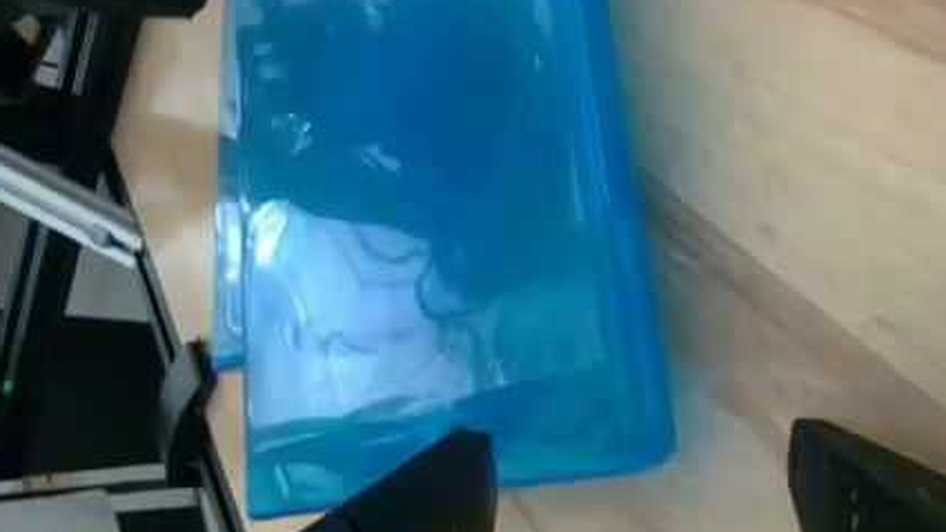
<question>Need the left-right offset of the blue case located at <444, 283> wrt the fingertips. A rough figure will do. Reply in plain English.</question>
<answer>I'd say 4 centimeters to the left.</answer>
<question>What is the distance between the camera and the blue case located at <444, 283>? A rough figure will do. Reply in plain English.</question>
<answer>It's roughly 16 centimeters from the lens.</answer>
